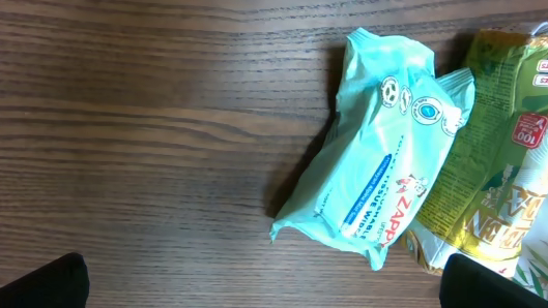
How far away does the surface at (56, 3) sit from the point where this was shot?
[A] 712 mm [B] 335 mm [C] 158 mm [D] 74 mm

C

The surface at (521, 205) is how far from the camera?
[A] 161 mm [B] 259 mm

A

Work out how far the surface at (340, 151) is from the camera's viewpoint.
[A] 170 mm [B] 105 mm

A

Give me the range from the camera to the surface at (315, 49).
[A] 326 mm [B] 182 mm

B

